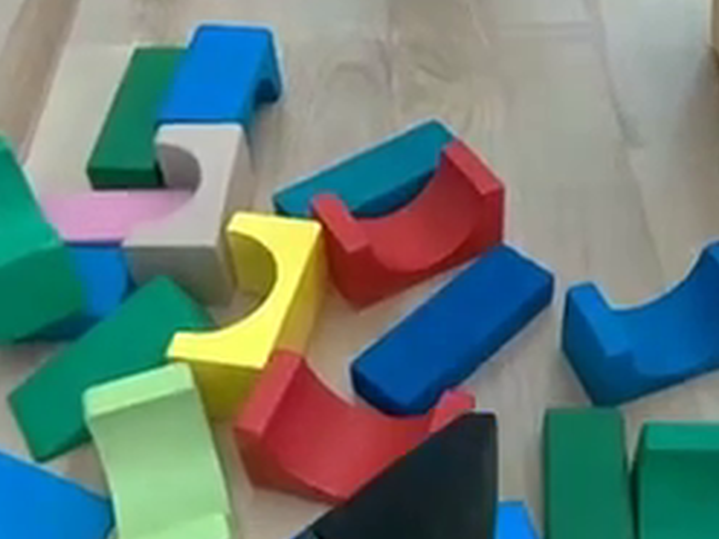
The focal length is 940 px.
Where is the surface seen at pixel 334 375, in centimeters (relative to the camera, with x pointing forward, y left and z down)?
(30.8, 0.6, 3.4)

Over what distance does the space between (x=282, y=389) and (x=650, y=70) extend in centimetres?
23.3

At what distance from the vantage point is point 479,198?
0.322 metres

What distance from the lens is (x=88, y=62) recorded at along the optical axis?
1.424ft

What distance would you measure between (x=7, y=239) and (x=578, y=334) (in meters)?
0.174

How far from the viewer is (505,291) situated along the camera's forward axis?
0.308 metres

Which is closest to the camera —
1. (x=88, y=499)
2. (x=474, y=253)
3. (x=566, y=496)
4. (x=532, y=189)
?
(x=566, y=496)

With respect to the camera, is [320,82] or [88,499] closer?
[88,499]

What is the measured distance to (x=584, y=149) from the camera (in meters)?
0.373

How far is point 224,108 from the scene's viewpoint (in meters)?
0.360

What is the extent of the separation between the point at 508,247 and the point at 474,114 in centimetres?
9.2

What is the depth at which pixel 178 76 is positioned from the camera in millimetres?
375

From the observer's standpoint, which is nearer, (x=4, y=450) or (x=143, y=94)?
(x=4, y=450)

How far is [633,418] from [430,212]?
105mm

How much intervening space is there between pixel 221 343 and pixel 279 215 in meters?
0.075

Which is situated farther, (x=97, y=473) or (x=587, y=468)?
(x=97, y=473)

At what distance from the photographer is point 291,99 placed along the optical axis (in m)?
0.408

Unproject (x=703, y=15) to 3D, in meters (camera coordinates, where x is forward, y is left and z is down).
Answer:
(0.430, -0.164, -0.122)

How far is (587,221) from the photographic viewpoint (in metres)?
0.345

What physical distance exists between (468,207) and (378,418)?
3.34 inches

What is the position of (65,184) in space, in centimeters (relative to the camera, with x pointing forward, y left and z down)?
(38.2, 10.7, -3.2)

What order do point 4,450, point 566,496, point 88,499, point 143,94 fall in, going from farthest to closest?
point 143,94 → point 4,450 → point 88,499 → point 566,496

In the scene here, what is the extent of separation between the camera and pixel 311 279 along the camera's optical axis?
0.309 metres
